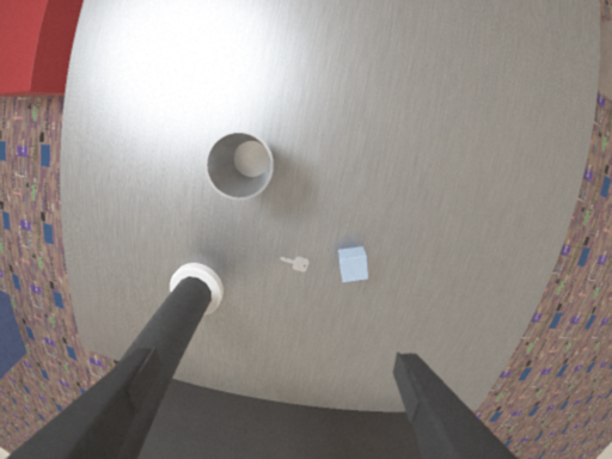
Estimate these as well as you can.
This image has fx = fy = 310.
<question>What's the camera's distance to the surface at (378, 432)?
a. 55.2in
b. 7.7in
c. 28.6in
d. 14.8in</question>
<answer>c.</answer>
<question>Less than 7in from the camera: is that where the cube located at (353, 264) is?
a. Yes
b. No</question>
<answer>b.</answer>
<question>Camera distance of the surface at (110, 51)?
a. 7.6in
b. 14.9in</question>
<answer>b.</answer>
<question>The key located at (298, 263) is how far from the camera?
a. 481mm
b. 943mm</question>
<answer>a.</answer>
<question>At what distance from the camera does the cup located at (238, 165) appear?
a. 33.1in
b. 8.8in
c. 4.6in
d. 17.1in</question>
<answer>d.</answer>
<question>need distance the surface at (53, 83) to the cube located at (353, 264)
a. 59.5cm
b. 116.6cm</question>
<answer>b.</answer>
